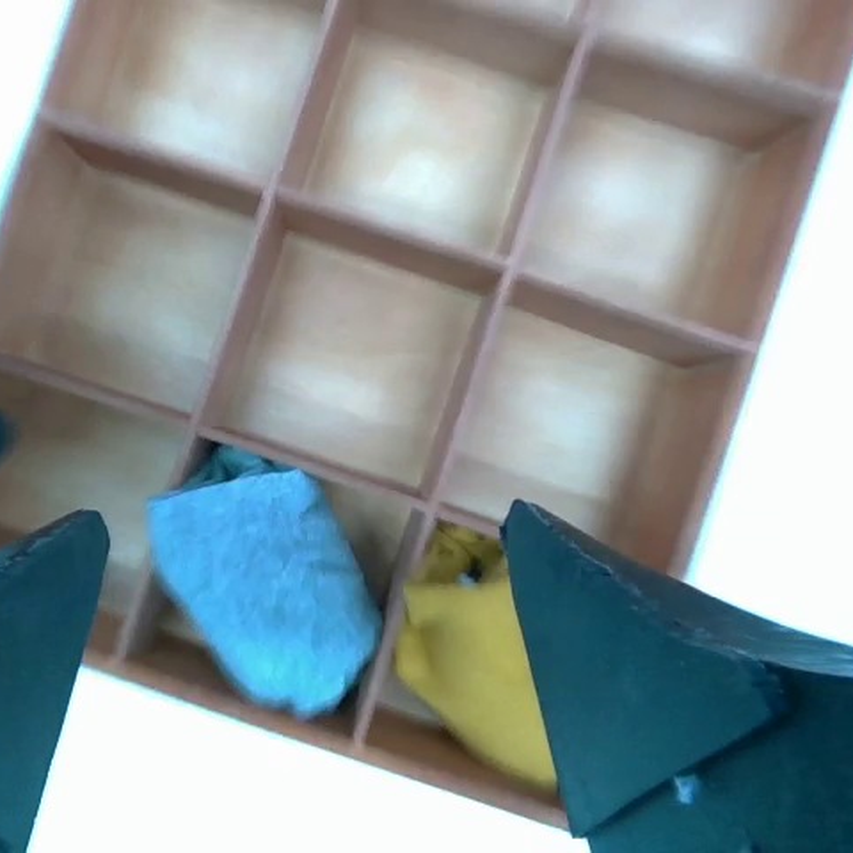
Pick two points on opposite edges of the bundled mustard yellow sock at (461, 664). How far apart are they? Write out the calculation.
Actual size ≈ 7.7 cm
Edges: (433, 538), (484, 761)
Size in pixels = √((484 − 433)² + (761 − 538)²) = 229 px
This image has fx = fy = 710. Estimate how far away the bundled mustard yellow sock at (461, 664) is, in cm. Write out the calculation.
Distance = focal length × actual size / size in pixels = 710 × 7.7 / 229 = 23.9 cm
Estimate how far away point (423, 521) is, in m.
0.234
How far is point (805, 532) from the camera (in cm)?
27.1
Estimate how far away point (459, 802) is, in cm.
27.3
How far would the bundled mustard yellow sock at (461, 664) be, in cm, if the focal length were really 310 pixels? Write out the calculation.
Distance = focal length × actual size / size in pixels = 310 × 7.7 / 229 = 10.4 cm
